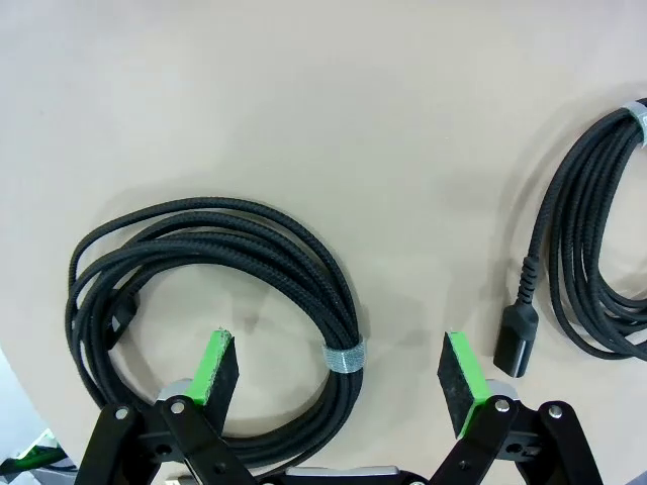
what depth is the surface at 384,178 at
A) 14 centimetres
B) 10 centimetres
A) 14 centimetres
Report the depth value at the surface at 605,342.
A) 14 centimetres
B) 8 centimetres
C) 5 centimetres
D) 24 centimetres
A) 14 centimetres
Under 30 centimetres from the camera, the surface at 64,53?
A) Yes
B) No
A) Yes
What's the distance to the surface at 301,55 from the camera position?
A) 24 centimetres
B) 13 centimetres
B) 13 centimetres
Is the surface at 447,66 or is the surface at 109,246 the farther one from the camera?
A) the surface at 447,66
B) the surface at 109,246
B) the surface at 109,246
From where this photo was taken, how far away is the surface at 584,355?
A) 16 centimetres
B) 3 centimetres
C) 5 centimetres
D) 9 centimetres
A) 16 centimetres
